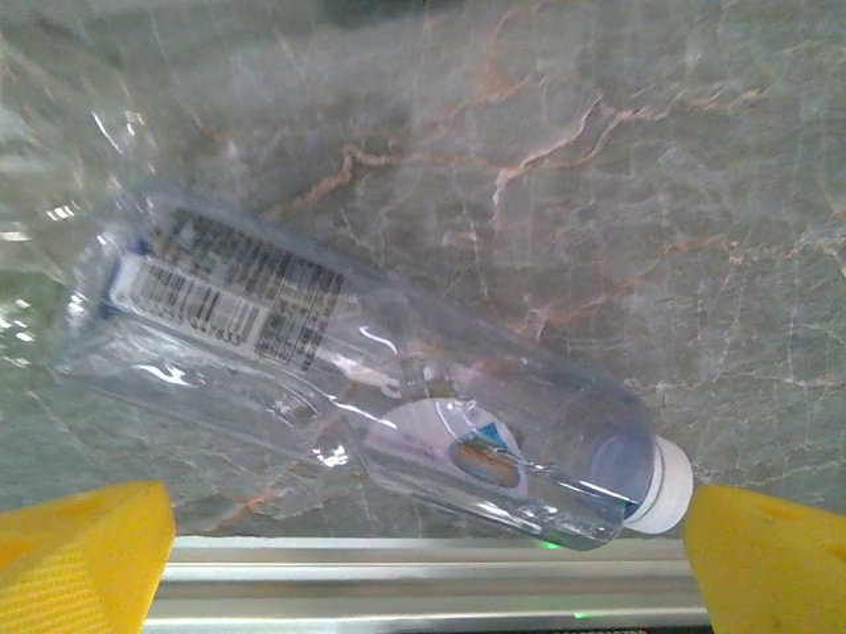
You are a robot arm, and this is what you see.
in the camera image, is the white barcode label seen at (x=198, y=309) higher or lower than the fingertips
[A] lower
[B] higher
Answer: B
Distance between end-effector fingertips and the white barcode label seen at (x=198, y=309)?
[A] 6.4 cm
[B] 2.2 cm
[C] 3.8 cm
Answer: A
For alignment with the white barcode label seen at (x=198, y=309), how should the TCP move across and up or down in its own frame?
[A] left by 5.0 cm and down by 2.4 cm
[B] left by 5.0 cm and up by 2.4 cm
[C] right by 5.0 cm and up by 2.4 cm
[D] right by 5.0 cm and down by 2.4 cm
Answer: B
